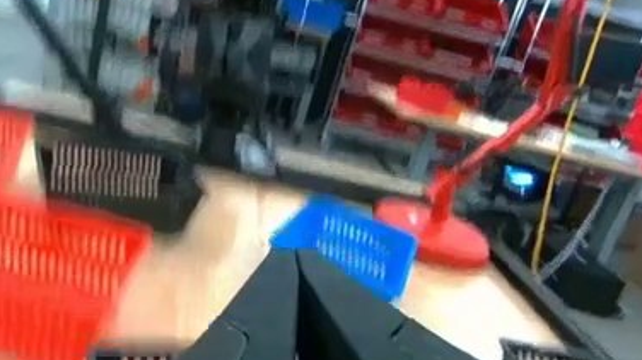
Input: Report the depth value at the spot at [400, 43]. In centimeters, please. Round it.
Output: Estimated at 441 cm.
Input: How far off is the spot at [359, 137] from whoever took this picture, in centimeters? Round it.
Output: It's 478 cm away.
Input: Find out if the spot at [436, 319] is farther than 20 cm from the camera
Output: Yep
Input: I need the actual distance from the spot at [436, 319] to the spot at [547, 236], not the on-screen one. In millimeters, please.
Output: Just about 3297 mm.
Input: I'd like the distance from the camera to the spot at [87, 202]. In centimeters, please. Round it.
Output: Maybe 47 cm.
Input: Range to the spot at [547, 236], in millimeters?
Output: Looks like 3585 mm.
